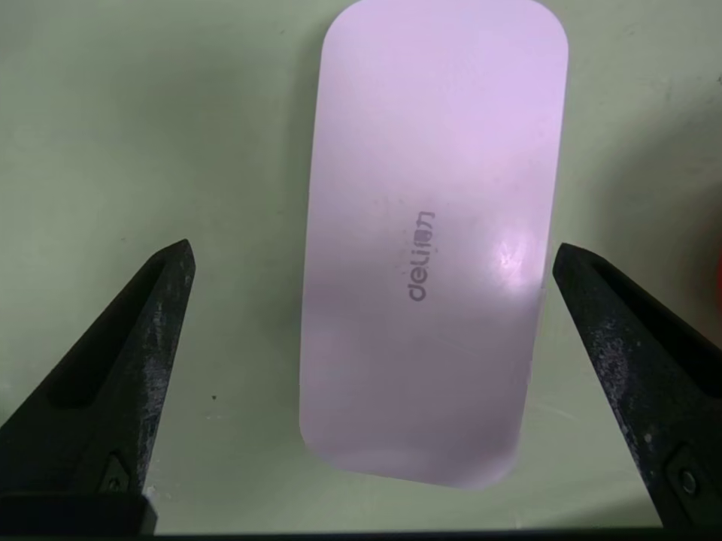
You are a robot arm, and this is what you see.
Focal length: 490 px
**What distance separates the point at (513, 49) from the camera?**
Depth: 112 mm.

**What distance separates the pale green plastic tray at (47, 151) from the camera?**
Depth: 167 mm.

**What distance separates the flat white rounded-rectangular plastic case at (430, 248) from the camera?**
Depth: 116 mm.

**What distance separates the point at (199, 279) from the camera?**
Depth: 165 mm.

